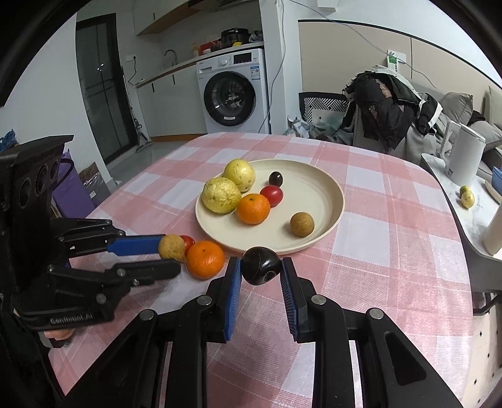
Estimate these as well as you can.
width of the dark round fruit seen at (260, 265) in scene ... 1.0 inches.
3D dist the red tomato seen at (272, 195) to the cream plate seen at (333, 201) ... 3.4 inches.
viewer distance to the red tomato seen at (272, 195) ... 10.0 inches.
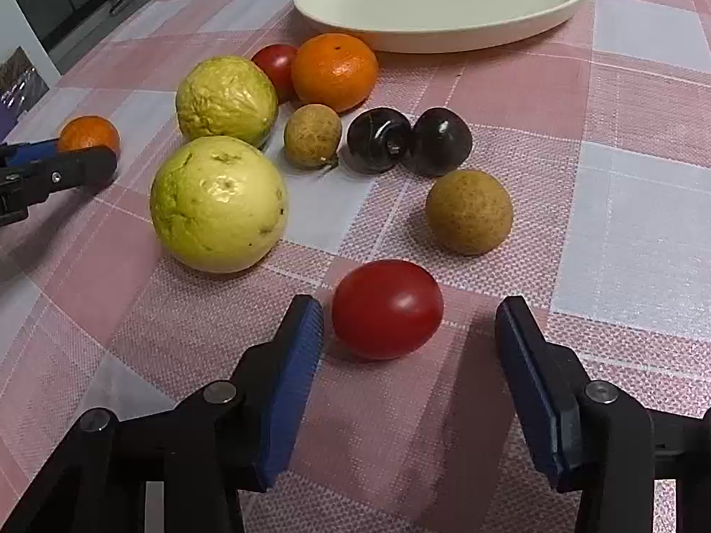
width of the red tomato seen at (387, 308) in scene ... 1.3 inches.
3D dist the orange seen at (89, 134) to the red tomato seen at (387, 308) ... 8.1 inches.
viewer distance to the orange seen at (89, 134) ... 7.9 inches.
